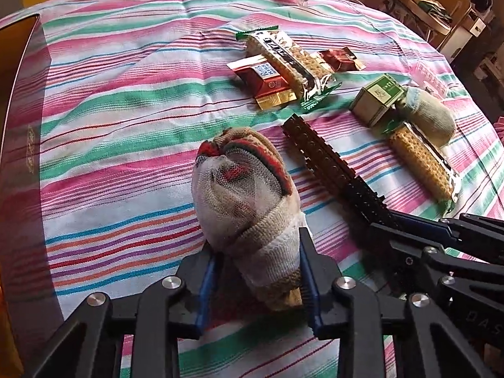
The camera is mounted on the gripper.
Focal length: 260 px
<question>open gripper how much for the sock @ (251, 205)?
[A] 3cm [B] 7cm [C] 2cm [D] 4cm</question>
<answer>D</answer>
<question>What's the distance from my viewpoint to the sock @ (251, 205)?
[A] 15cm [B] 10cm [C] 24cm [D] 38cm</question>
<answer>B</answer>
